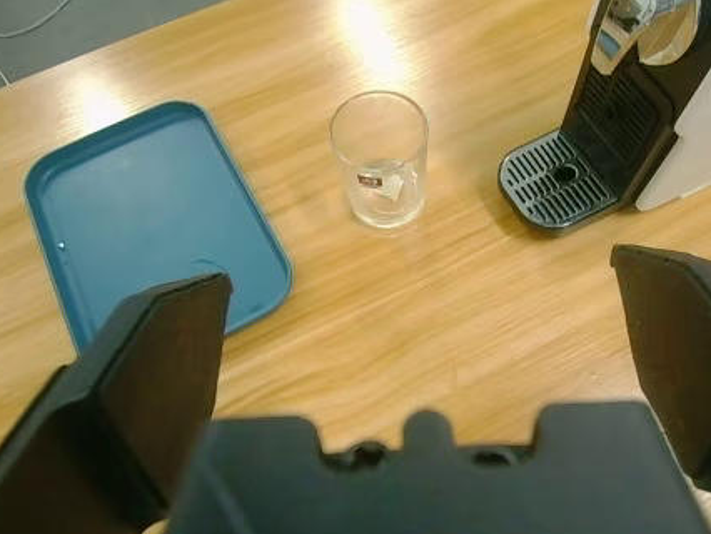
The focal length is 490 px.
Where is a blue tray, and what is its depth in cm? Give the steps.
Location: (142, 204)
Edges: (54, 280), (251, 194)
Size in pixels = √((251 - 54)² + (280 - 194)²) = 215 px
Real size ≈ 17.1 cm
Distance from the camera = focal length × real size / size in pixels = 490 × 17.1 / 215 = 39.0 cm
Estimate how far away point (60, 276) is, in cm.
40.3
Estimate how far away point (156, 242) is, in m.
0.42
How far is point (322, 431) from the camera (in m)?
0.36
